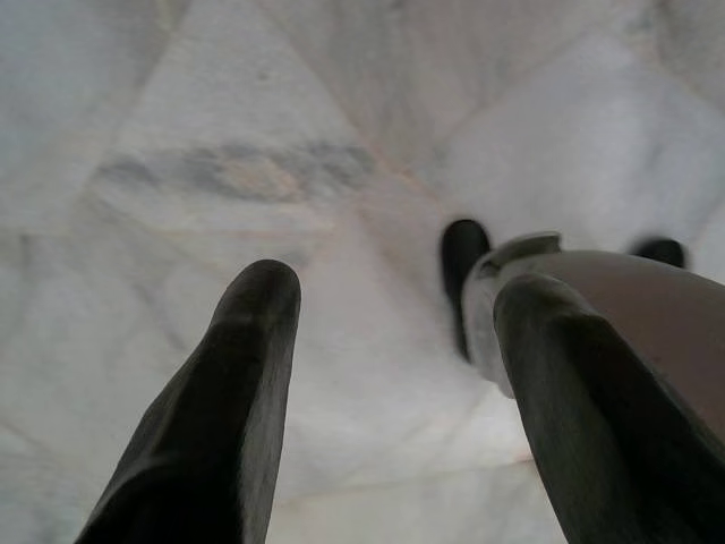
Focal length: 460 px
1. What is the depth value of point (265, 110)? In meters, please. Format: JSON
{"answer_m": 0.618}
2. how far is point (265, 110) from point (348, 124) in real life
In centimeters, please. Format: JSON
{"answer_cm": 11.4}
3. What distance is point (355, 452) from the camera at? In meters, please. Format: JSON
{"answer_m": 0.669}
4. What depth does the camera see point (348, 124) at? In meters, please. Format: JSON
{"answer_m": 0.610}
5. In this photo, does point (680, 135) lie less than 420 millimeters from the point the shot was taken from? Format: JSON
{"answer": false}
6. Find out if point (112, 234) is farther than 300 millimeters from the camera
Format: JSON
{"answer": true}
